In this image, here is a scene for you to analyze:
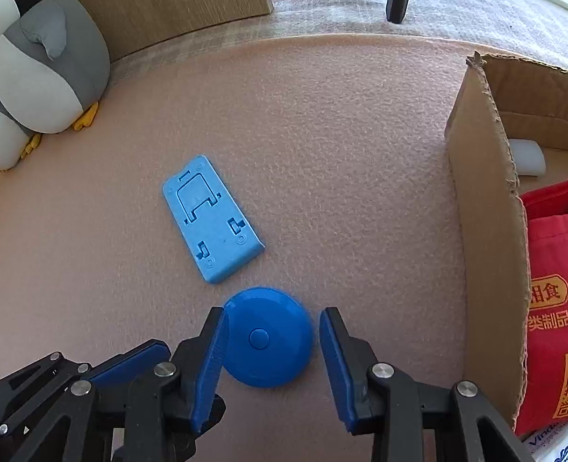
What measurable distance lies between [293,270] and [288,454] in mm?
102

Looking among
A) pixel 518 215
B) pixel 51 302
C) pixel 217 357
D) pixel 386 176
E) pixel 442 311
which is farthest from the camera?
pixel 51 302

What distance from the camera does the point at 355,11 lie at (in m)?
0.191

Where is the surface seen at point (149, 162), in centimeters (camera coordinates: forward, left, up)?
(19.1, 9.8, 5.1)

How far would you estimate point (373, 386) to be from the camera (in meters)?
0.072

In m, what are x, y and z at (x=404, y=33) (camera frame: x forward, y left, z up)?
(0.172, -0.095, 0.154)

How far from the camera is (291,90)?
177 millimetres

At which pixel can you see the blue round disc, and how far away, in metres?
(267,338), 0.127 metres

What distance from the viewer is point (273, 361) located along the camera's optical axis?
0.124m

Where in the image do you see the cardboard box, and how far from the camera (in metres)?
(486, 216), 0.093 metres

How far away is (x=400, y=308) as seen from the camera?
12.8 centimetres

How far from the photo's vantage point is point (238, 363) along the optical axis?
5.00 inches

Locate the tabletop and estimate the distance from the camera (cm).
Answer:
(318,127), 16.4 cm

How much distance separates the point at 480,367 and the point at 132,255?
0.673 ft

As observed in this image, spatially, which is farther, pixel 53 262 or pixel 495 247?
pixel 53 262

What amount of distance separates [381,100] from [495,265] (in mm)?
121

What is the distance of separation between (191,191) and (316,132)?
0.083 meters

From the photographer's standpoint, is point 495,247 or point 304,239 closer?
point 495,247

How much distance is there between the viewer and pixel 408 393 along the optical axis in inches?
2.57

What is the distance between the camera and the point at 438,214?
13.5 centimetres
